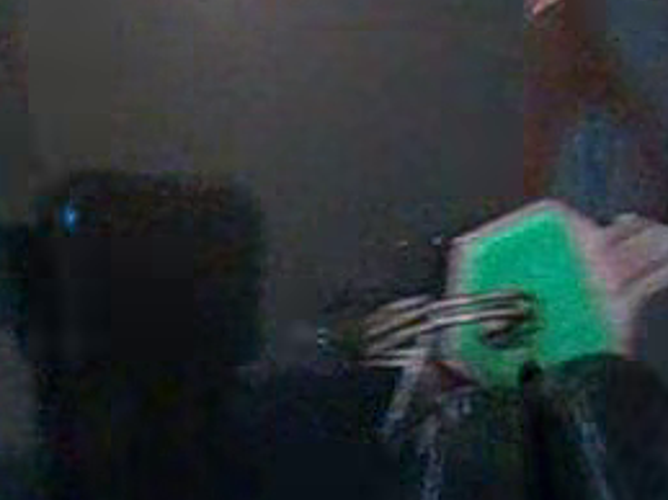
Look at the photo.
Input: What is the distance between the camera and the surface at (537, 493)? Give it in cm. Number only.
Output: 7.6
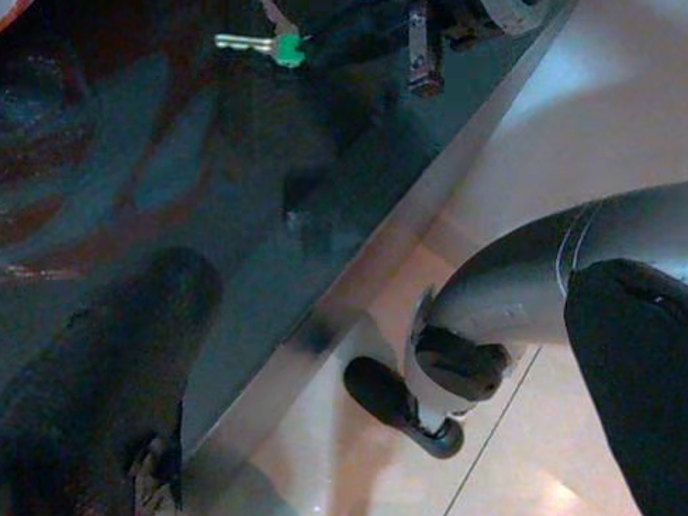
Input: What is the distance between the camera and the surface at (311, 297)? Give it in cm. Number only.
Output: 23.5
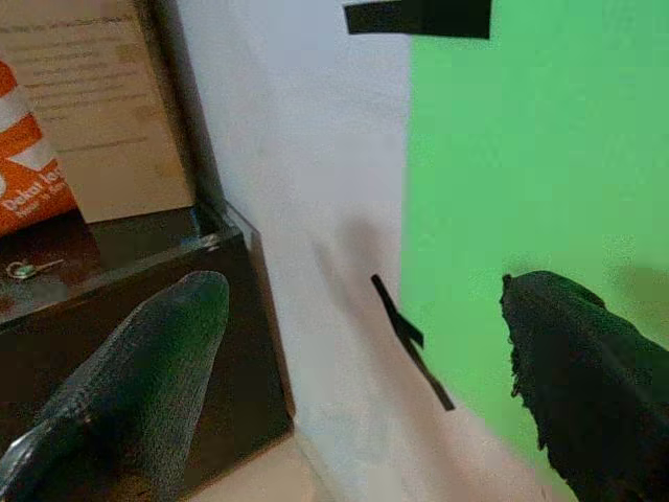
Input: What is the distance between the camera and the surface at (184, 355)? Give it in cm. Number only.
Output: 7.2
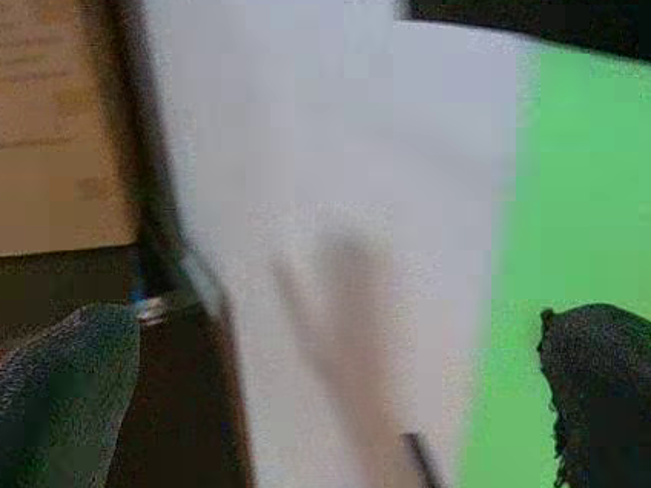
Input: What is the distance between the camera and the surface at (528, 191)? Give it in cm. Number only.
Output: 17.6
